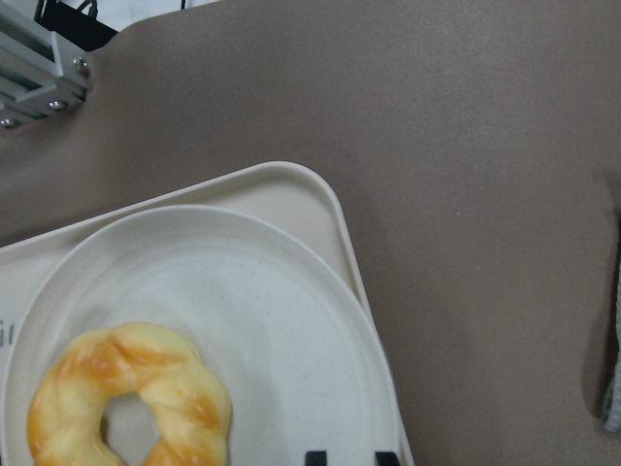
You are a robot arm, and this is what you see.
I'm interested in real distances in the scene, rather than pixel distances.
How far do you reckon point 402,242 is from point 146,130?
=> 16.2 cm
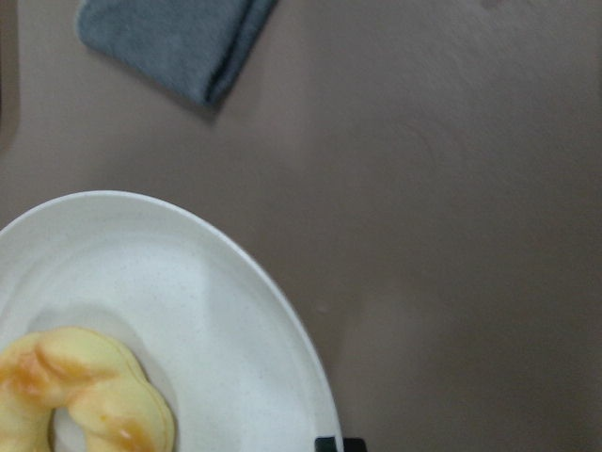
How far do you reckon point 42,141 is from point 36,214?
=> 17.0 cm
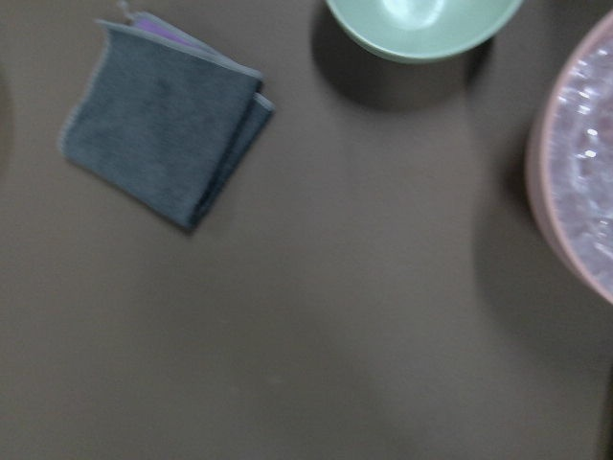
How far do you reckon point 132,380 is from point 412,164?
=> 27.6 cm
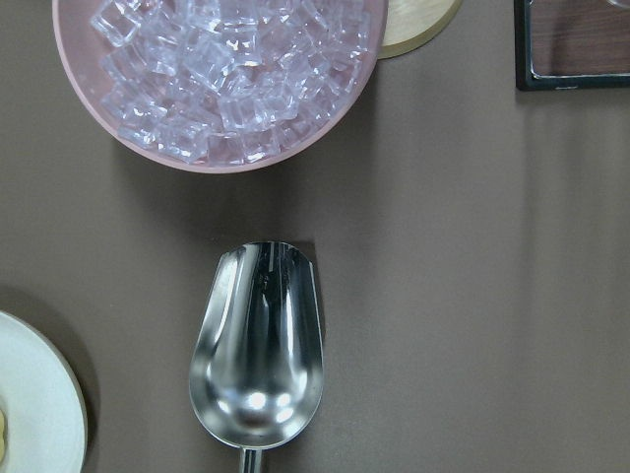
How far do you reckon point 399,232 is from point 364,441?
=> 16.9 cm
